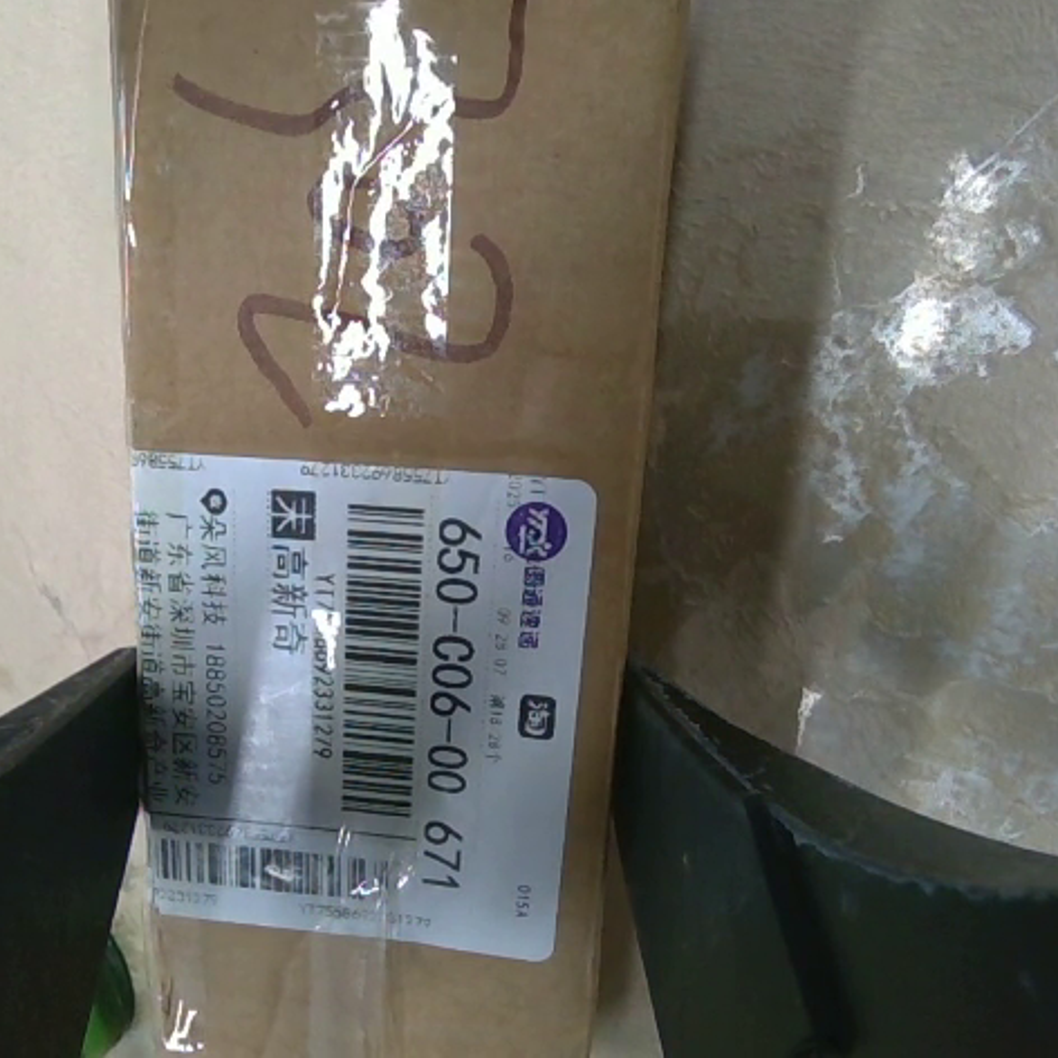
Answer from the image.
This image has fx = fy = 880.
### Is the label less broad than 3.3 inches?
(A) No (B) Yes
B

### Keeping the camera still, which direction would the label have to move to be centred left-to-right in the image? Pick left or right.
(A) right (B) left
A

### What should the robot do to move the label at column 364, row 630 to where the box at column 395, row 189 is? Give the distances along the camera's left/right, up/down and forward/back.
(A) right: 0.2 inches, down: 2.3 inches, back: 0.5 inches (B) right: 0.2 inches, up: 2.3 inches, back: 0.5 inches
B

